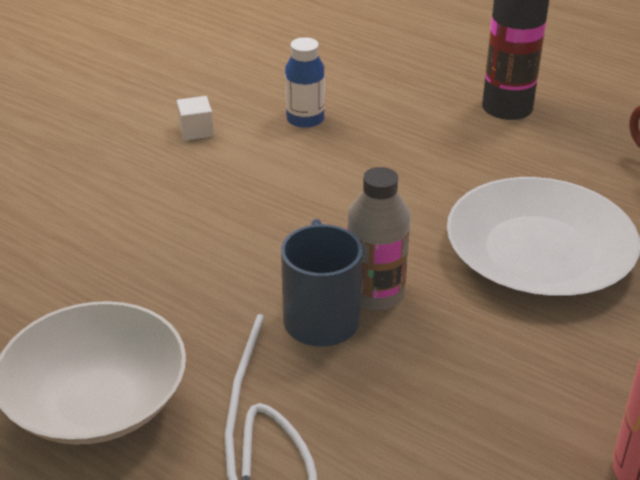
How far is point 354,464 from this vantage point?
80.0 cm

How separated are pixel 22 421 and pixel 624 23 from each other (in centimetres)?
96.4

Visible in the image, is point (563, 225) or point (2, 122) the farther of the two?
point (2, 122)

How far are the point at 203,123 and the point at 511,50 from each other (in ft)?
1.15

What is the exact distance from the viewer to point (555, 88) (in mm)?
1245

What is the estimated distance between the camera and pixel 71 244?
1.01 metres

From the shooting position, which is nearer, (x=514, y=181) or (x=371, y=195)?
(x=371, y=195)

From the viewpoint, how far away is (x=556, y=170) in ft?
3.64

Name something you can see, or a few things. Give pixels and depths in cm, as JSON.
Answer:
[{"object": "mug", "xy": [321, 296], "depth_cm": 86.4}, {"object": "bottle", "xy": [381, 238], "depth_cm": 88.5}]

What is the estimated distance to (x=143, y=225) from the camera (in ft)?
3.40

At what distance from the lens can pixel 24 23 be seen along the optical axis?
1379mm

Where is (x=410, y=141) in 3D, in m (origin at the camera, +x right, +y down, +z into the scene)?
(0.102, -0.111, 1.155)

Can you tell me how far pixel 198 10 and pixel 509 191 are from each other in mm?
573

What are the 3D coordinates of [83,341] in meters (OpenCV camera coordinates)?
(-0.203, 0.087, 0.883)

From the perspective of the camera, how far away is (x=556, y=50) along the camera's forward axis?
1320mm

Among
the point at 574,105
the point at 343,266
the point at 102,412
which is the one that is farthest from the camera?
the point at 574,105

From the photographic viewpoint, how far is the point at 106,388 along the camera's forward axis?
857mm

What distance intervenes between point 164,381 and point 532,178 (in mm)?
443
